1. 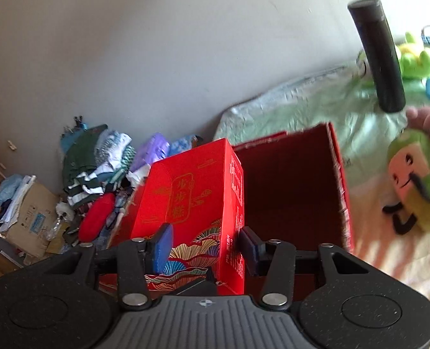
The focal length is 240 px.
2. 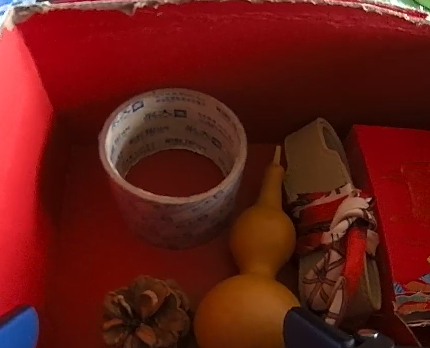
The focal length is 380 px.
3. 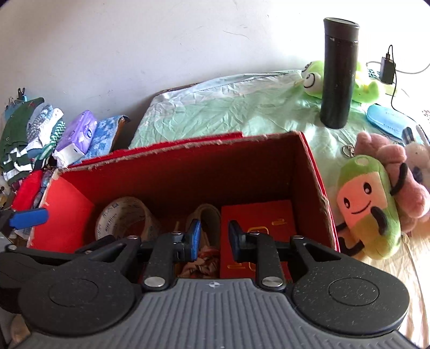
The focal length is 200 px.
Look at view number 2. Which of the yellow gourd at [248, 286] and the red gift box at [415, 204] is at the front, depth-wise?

the yellow gourd

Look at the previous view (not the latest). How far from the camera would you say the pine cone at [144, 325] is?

17.7 cm

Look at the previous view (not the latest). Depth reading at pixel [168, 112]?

25.0 cm

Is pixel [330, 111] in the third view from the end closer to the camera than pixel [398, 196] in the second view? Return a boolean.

false

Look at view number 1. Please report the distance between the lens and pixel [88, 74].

73.3 cm

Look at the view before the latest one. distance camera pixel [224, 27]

19.8 cm

